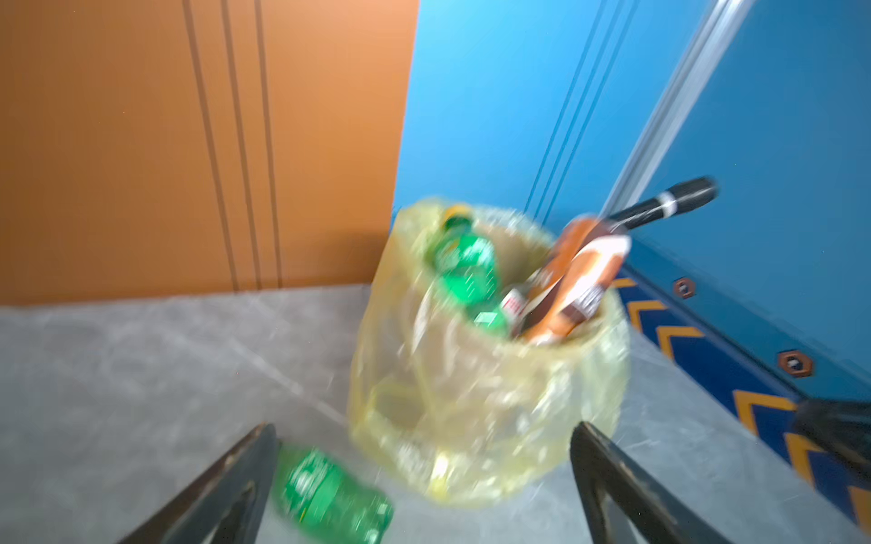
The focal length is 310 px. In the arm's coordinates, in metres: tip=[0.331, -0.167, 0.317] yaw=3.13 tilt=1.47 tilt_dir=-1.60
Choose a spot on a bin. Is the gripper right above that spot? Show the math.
Bin: at (471, 400)
Spot straight below the gripper: below the picture
Gap right in the picture ≈ 0.051 m
Gap up in the picture ≈ 0.080 m
Picture right, in the arm's axes = (cos(yaw), sin(yaw)) = (cos(3.13), sin(3.13)) = (-1.000, 0.012)
Picture up, in the arm's axes = (-sin(yaw), cos(yaw)) = (-0.012, -1.000)
Move = gap right × picture right + gap up × picture up = 0.051 × (-1.000, 0.012) + 0.080 × (-0.012, -1.000) = (-0.052, -0.079) m
New position = tip + move = (0.331, -0.167) + (-0.052, -0.079) = (0.279, -0.246) m
Distance to move = √((-0.052)² + (-0.079)²) = 0.095 m
Lined up (within 0.02 m)? 0.095 ≥ 0.02, so no
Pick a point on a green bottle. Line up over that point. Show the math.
Green bottle: at (330, 494)
Spot straight below the gripper: below the picture
Gap right in the picture ≈ -0.037 m
Gap up in the picture ≈ 0.087 m
Picture right, in the arm's axes = (cos(yaw), sin(yaw)) = (cos(3.13), sin(3.13)) = (-1.000, 0.012)
Picture up, in the arm's axes = (-sin(yaw), cos(yaw)) = (-0.012, -1.000)
Move = gap right × picture right + gap up × picture up = -0.037 × (-1.000, 0.012) + 0.087 × (-0.012, -1.000) = (0.036, -0.087) m
New position = tip + move = (0.331, -0.167) + (0.036, -0.087) = (0.367, -0.254) m
Distance to move = √(0.036² + (-0.087)²) = 0.094 m
Lined up before the move (within 0.02 m)? 0.094 ≥ 0.02, so no
